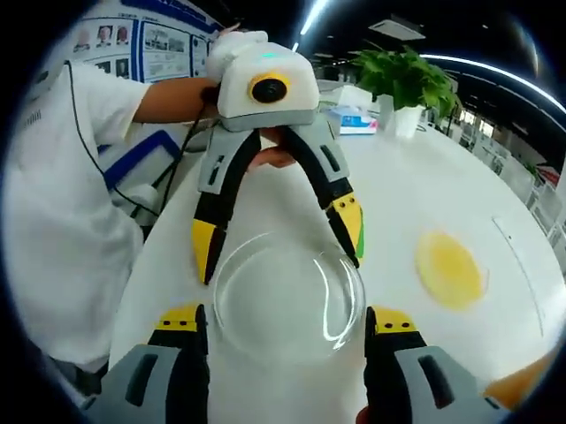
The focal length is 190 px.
Q1. camera to the plant at (407, 79) longer than camera to point (240, 91)? Yes or no?
A1. Yes

Q2. camera to point (393, 193) longer than camera to point (294, 243)? Yes or no?
A2. Yes

Q3. camera to point (428, 133) longer than camera to point (274, 189)? Yes or no?
A3. Yes

